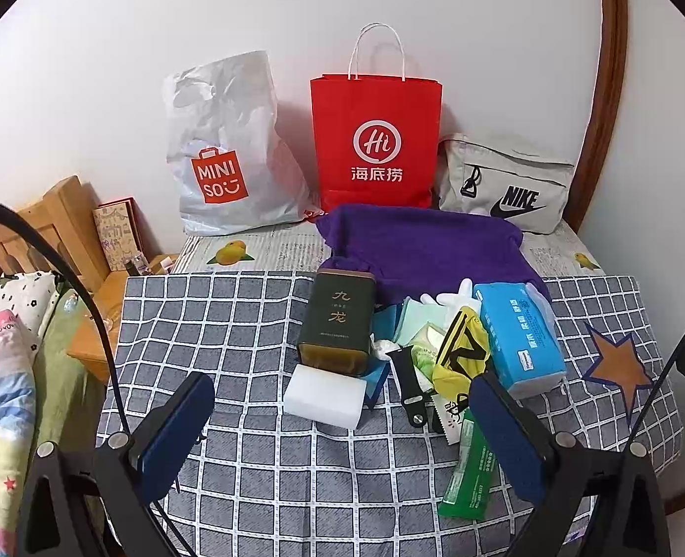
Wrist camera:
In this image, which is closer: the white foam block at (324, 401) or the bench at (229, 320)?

the white foam block

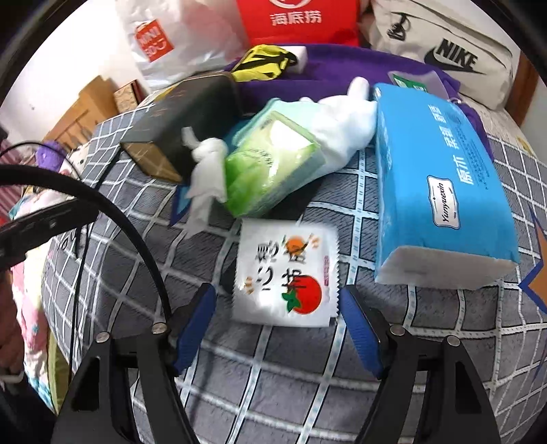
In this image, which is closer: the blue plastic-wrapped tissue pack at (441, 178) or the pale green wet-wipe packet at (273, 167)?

the blue plastic-wrapped tissue pack

